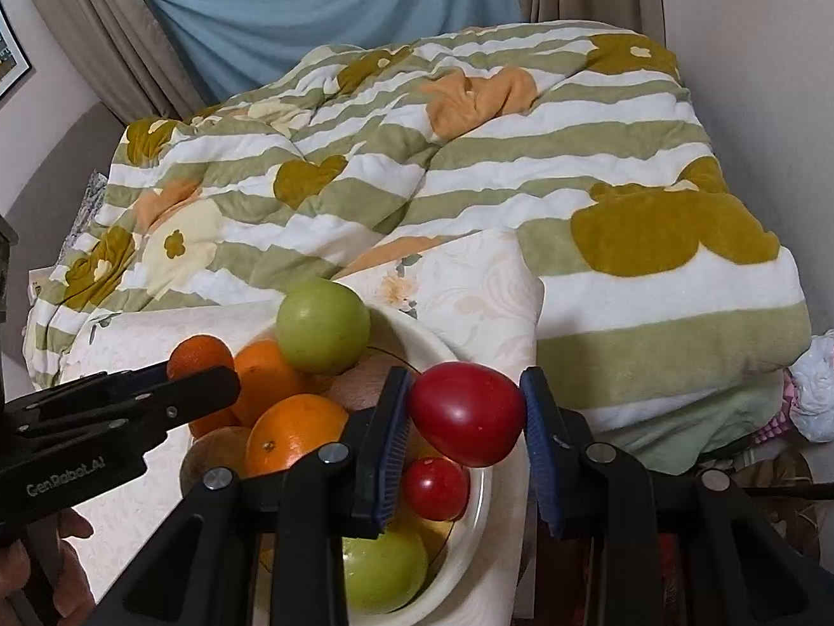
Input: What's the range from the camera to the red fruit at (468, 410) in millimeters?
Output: 100 mm.
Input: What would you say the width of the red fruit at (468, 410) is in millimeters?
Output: 33 mm wide.
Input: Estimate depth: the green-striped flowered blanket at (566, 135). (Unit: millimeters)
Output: Depth: 592 mm.
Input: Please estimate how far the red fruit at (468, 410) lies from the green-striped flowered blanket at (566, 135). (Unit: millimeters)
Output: Roughly 587 mm.
